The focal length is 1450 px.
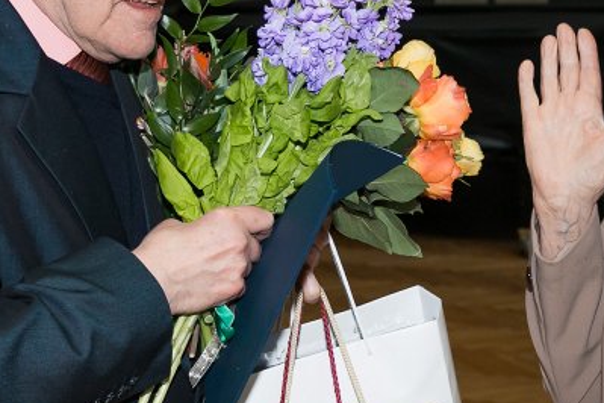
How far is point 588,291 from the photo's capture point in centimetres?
183

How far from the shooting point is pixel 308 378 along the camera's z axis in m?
1.63

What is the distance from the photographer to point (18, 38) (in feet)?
4.82

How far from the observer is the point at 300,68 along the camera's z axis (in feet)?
4.93

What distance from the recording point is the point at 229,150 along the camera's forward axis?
1534 millimetres

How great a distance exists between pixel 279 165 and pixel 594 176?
0.43 metres

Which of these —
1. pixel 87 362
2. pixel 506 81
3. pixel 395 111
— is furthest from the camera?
pixel 506 81

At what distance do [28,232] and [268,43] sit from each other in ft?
1.06

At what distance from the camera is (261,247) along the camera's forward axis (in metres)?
1.54

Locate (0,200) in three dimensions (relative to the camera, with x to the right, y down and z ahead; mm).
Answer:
(-286, -1, 1378)

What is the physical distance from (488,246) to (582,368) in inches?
201

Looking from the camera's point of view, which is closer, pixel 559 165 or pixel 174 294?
pixel 174 294

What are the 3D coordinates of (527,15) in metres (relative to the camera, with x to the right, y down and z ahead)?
(1.11, -0.91, 7.10)

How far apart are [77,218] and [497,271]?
5.06 meters

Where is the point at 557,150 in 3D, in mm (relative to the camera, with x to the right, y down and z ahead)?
(310, -62, 1750)

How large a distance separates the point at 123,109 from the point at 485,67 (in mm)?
5443

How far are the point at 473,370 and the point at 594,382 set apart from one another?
10.00 feet

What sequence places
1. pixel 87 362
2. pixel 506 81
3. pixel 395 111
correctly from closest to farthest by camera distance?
pixel 87 362 < pixel 395 111 < pixel 506 81

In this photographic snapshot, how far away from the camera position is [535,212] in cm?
183

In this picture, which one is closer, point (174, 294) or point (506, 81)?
point (174, 294)

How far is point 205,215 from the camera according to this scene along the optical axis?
1451 mm

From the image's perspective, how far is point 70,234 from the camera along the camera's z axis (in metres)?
1.43
